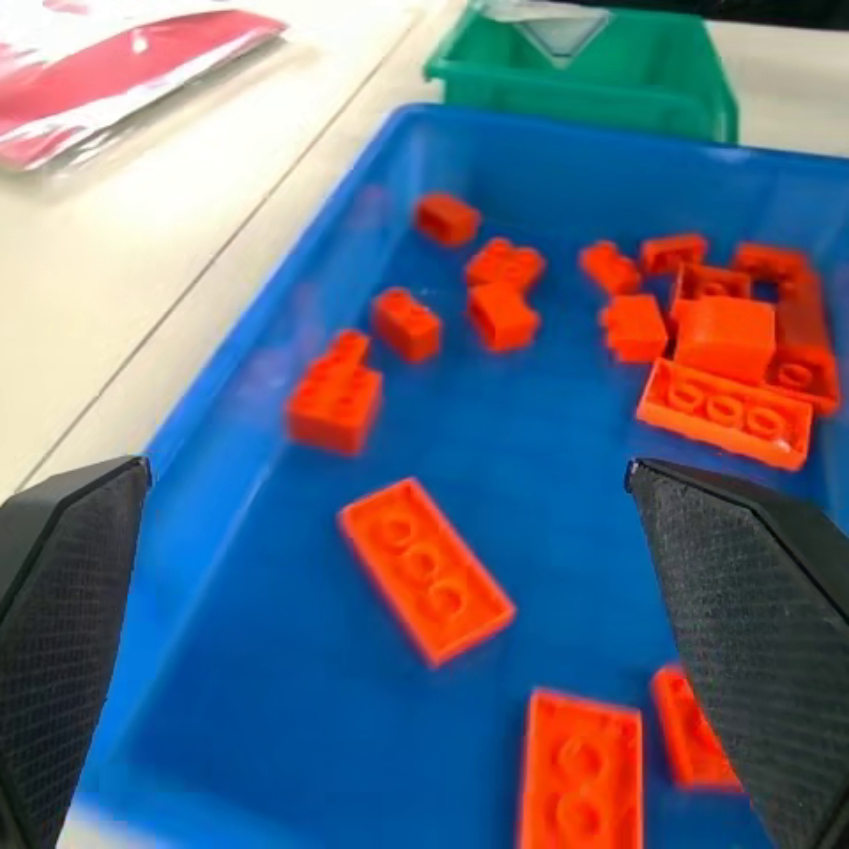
Before the grasp: does the orange plate near (437, 588) fit within a 6cm grip aperture?
Answer: yep
which is deeper the blue bin near (276, 717) or the green bin near (653, 62)
Answer: The green bin, by depth.
Actual length of the orange plate near (437, 588), please. (in centimeters)
Answer: I'd put the orange plate near (437, 588) at 5.9cm.
